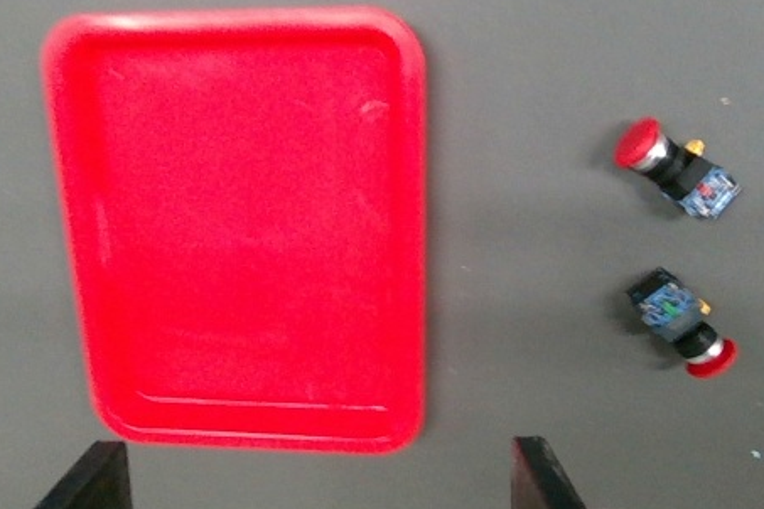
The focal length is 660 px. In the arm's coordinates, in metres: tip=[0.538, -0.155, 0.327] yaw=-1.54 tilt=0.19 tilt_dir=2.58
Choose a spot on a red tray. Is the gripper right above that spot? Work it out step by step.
Red tray: at (242, 155)
Spot straight below the gripper: (397, 212)
Gap right in the picture ≈ -0.116 m
Gap up in the picture ≈ 0.041 m
Picture right, in the arm's axes = (cos(yaw), sin(yaw)) = (cos(-1.54), sin(-1.54)) = (0.031, -1.000)
Picture up, in the arm's axes = (-sin(yaw), cos(yaw)) = (1.000, 0.031)
Move = gap right × picture right + gap up × picture up = -0.116 × (0.031, -1.000) + 0.041 × (1.000, 0.031) = (0.037, 0.117) m
New position = tip + move = (0.538, -0.155) + (0.037, 0.117) = (0.575, -0.038) m
Length of the move = √(0.037² + 0.117²) = 0.123 m
Lined up (within 0.02 m)? 0.123 ≥ 0.02, so no
